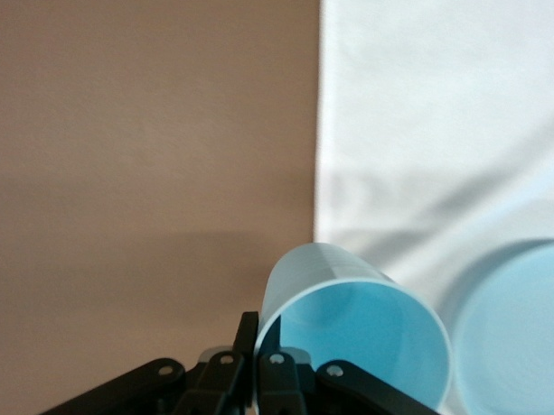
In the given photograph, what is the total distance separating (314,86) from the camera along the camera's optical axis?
0.875ft

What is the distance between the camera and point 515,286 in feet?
0.924

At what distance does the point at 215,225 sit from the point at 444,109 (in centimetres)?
20.0

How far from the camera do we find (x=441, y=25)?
0.261m

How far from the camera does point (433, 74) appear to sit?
0.869 ft

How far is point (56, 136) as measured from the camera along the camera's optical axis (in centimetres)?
27.3

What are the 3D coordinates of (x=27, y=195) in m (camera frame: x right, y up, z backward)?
(-0.198, 0.010, -0.279)

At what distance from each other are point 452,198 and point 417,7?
0.481 ft

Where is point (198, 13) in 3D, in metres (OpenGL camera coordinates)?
(-0.058, 0.144, -0.261)

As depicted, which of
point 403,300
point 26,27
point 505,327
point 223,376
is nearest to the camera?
point 223,376

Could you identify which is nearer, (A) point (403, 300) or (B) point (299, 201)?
(A) point (403, 300)

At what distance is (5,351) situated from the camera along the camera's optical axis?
0.969 feet

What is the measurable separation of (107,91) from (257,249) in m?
0.167

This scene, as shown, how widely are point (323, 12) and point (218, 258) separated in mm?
205

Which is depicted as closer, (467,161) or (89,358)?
(467,161)

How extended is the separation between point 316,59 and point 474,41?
11.9 centimetres

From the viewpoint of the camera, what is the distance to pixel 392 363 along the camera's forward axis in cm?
17.3

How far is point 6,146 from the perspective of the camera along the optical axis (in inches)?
10.80

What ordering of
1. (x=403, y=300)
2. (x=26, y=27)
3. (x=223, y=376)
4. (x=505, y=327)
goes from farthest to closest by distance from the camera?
(x=505, y=327)
(x=26, y=27)
(x=403, y=300)
(x=223, y=376)

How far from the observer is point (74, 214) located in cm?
28.0

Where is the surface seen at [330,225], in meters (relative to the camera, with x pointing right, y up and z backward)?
(0.043, -0.015, -0.280)

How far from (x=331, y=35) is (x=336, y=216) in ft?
0.449
